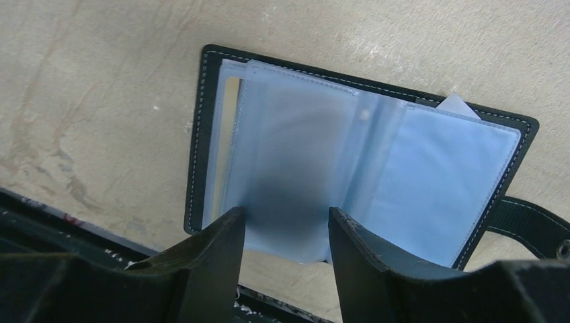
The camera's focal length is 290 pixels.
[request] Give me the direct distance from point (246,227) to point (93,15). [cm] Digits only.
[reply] 12.6
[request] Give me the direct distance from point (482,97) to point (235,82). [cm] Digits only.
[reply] 11.5
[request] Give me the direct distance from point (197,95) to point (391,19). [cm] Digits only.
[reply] 9.6
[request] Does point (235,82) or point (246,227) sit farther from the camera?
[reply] point (246,227)
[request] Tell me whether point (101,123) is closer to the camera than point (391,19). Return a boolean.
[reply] False
